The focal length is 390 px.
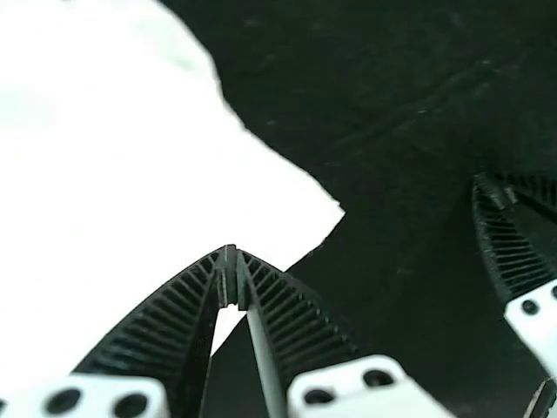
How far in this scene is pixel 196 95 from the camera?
0.572 ft

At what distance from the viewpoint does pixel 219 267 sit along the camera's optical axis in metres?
0.12

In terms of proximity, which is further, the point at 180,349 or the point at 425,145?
the point at 425,145

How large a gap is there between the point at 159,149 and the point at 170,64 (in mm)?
37

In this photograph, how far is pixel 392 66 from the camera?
167mm

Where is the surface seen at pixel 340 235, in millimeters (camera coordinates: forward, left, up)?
(187, -30, -11)

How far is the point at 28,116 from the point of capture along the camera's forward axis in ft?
0.59

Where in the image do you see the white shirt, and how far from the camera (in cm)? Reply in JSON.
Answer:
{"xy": [104, 157], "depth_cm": 18.3}

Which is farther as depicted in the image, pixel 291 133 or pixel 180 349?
pixel 291 133

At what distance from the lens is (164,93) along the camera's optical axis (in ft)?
0.57

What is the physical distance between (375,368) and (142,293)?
148 millimetres

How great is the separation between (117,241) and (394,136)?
14.0cm

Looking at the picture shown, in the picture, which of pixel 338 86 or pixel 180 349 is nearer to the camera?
pixel 180 349

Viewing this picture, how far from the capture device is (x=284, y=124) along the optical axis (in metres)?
0.17

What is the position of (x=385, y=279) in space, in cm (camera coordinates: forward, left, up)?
(19.9, -5.4, -3.4)

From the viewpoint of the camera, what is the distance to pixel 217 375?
0.677 ft

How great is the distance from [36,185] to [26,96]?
41 mm

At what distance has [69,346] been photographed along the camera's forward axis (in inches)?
8.15
